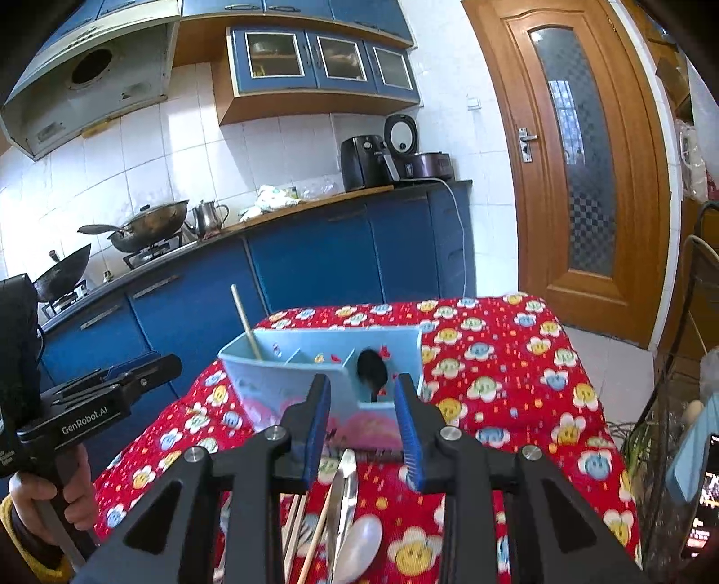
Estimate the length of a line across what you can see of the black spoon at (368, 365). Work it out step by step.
Real size ≈ 4.1 cm
Edges: (360, 351), (382, 389)
Apparent size = √((382 - 360)² + (389 - 351)²) = 44 px
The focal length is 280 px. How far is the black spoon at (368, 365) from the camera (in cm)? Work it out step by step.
Depth = focal length × real size / apparent size = 280 × 4.1 / 44 = 26.1 cm
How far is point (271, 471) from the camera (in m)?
0.063
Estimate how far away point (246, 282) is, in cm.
75.2
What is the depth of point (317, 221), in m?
0.850
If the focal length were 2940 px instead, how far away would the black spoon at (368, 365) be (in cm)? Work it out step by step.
Depth = focal length × real size / apparent size = 2940 × 4.1 / 44 = 274.0 cm
